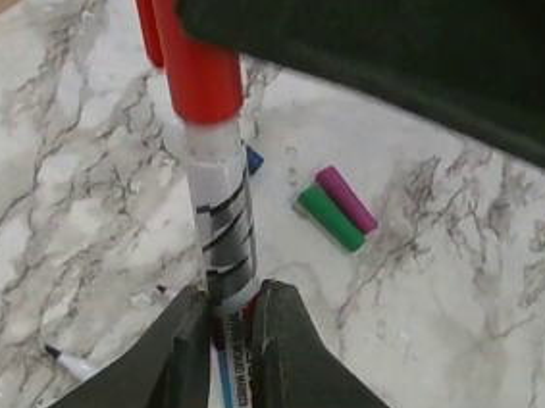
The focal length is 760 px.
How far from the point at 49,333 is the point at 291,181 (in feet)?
0.492

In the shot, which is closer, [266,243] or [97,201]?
[97,201]

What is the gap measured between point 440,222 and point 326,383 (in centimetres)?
35.4

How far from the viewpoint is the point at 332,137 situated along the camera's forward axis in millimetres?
426

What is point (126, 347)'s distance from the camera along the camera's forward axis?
0.329 metres

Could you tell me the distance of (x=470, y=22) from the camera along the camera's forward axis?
10.8 centimetres

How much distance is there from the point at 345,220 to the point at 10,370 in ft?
0.595

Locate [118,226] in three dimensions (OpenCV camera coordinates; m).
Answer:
(-0.071, 0.010, 0.349)

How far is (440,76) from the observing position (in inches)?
4.42

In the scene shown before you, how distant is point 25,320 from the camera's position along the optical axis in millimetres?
315

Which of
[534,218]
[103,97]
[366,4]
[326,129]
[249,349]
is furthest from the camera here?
[534,218]

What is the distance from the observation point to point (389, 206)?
42.4cm

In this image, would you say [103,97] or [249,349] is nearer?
[249,349]

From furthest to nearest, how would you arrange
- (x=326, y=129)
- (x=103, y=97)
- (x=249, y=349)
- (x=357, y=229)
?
1. (x=326, y=129)
2. (x=357, y=229)
3. (x=103, y=97)
4. (x=249, y=349)

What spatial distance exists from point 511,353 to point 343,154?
145 millimetres

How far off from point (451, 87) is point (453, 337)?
31.6cm

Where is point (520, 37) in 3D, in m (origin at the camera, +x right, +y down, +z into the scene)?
(0.037, -0.025, 0.112)

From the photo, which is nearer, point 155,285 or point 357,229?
point 155,285

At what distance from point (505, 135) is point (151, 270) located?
253mm

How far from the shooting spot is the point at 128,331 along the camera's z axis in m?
0.332

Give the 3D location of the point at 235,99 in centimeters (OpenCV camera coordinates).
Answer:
(-0.6, -1.6, 11.4)

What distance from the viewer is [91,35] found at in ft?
1.257

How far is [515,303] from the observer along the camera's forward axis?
0.437m
